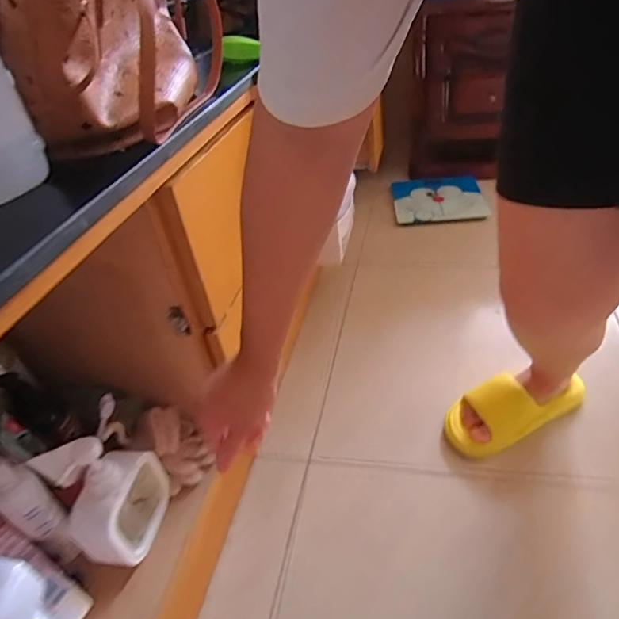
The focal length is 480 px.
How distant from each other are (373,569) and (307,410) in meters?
0.30

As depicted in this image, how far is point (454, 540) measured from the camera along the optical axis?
742mm

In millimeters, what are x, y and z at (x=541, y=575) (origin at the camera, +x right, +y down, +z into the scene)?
(336, 382, 679)

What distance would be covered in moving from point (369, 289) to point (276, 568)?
2.233 feet

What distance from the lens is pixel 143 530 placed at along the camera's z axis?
64.2 centimetres

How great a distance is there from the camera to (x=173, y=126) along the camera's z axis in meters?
0.53

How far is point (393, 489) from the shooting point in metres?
0.80

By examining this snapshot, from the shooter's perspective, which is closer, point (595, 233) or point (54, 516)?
point (595, 233)

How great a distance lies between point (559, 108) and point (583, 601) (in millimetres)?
634

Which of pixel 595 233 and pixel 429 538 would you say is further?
pixel 429 538

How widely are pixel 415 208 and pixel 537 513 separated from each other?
950 millimetres

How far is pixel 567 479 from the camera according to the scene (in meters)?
0.76

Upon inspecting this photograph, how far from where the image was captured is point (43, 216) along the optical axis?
441 mm

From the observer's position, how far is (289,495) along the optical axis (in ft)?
2.61

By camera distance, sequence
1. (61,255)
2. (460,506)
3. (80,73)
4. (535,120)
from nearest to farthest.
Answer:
(61,255)
(80,73)
(535,120)
(460,506)

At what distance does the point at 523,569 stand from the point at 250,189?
679 mm

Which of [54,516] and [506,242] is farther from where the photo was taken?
[54,516]

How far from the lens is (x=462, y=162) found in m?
1.53

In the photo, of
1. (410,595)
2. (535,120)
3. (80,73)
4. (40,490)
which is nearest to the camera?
(80,73)

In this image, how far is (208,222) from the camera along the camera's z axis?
27.55 inches

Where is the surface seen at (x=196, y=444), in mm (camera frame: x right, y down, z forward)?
(-167, 201, 742)

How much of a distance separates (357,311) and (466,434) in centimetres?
43.3

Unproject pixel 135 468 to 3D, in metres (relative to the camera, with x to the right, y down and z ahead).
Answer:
(-0.208, 0.191, 0.603)
